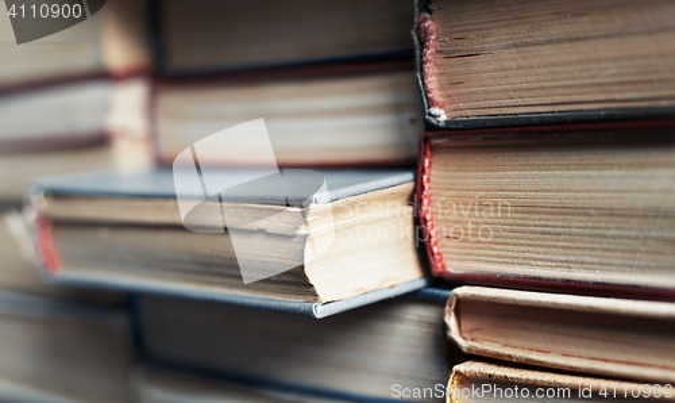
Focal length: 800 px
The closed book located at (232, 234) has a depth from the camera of 0.293 m.
